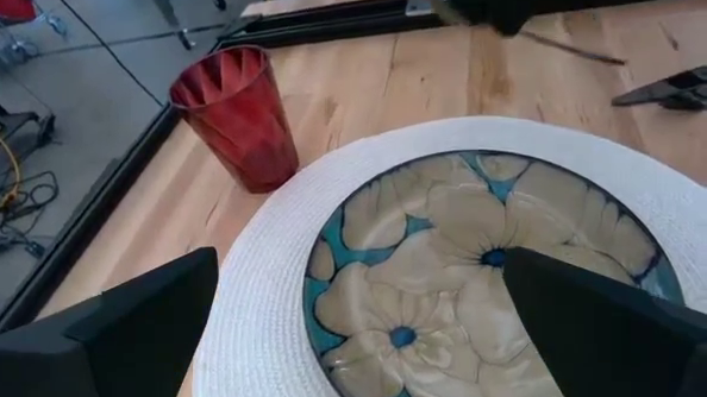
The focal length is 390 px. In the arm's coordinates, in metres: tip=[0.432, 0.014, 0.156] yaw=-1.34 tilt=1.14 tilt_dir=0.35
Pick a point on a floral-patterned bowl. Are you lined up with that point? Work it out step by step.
Floral-patterned bowl: at (419, 340)
Where the gripper would land, going straight down: below the picture
Error right in the picture ≈ 0.009 m
Error up in the picture ≈ 0.046 m
Picture right, in the arm's axes = (cos(yaw), sin(yaw)) = (cos(-1.34), sin(-1.34)) = (0.229, -0.973)
Picture up, in the arm's axes = (-sin(yaw), cos(yaw)) = (0.973, 0.229)
Move = error right × picture right + error up × picture up = 0.009 × (0.229, -0.973) + 0.046 × (0.973, 0.229) = (0.047, 0.002) m
Goal = tip + move = (0.432, 0.014) + (0.047, 0.002) = (0.479, 0.016) m
Length of the move = √(0.047² + 0.002²) = 0.047 m
Lined up (within 0.02 m)? 0.047 ≥ 0.02, so no
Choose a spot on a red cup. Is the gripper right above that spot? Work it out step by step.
Red cup: at (226, 119)
Where the gripper would land, going straight down: below the picture
Error right in the picture ≈ -0.113 m
Error up in the picture ≈ 0.205 m
Picture right, in the arm's axes = (cos(yaw), sin(yaw)) = (cos(-1.34), sin(-1.34)) = (0.229, -0.973)
Picture up, in the arm's axes = (-sin(yaw), cos(yaw)) = (0.973, 0.229)
Move = error right × picture right + error up × picture up = -0.113 × (0.229, -0.973) + 0.205 × (0.973, 0.229) = (0.174, 0.157) m
Goal = tip + move = (0.432, 0.014) + (0.174, 0.157) = (0.606, 0.171) m
Length of the move = √(0.174² + 0.157²) = 0.234 m
Lined up (within 0.02 m)? 0.234 ≥ 0.02, so no
